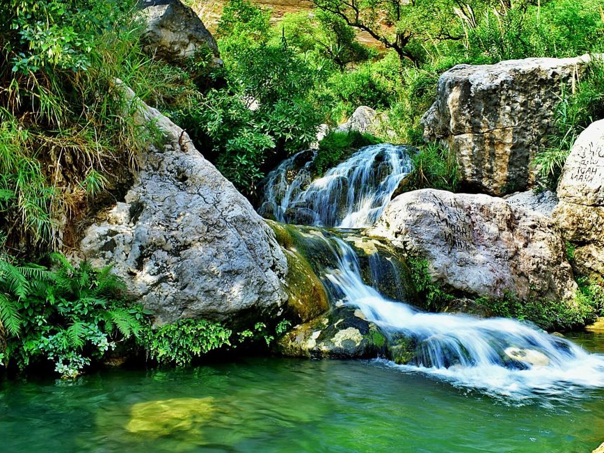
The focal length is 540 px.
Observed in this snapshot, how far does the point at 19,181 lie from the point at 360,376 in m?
4.02

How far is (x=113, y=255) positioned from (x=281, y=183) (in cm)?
675

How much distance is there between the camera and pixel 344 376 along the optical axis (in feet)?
18.7

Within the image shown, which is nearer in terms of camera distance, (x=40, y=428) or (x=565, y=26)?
(x=40, y=428)

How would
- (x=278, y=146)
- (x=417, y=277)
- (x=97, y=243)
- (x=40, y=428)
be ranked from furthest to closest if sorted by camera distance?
(x=278, y=146) > (x=417, y=277) > (x=97, y=243) > (x=40, y=428)

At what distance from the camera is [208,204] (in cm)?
662

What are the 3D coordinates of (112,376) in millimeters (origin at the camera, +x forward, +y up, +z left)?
(5457, -1508, 1902)

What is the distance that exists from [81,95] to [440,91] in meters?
8.87

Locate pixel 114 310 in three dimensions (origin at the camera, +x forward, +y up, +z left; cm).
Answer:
(567, -87, 195)

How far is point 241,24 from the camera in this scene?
1808cm

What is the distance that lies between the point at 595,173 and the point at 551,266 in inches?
72.3

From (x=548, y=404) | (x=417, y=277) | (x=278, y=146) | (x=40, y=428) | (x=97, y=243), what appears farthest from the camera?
(x=278, y=146)

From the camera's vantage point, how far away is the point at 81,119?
629 centimetres

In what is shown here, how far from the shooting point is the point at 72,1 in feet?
18.5

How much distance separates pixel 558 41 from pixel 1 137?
1372 centimetres

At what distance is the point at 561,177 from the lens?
32.8 ft

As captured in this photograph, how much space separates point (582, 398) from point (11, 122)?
6.45 metres

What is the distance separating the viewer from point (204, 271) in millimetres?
6186

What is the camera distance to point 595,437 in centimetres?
422

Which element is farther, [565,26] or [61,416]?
[565,26]

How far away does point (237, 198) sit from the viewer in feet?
22.5

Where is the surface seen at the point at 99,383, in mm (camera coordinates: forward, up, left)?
(5251, -1511, 1950)

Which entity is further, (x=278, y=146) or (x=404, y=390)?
(x=278, y=146)
